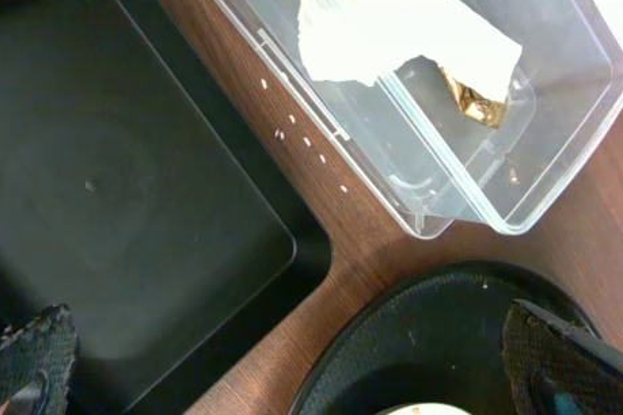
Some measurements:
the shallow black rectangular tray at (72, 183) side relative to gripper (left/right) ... left
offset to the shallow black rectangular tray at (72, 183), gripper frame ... left by 0.136 m, then down by 0.054 m, then forward by 0.169 m
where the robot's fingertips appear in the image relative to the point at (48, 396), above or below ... above
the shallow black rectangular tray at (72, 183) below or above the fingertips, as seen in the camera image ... above
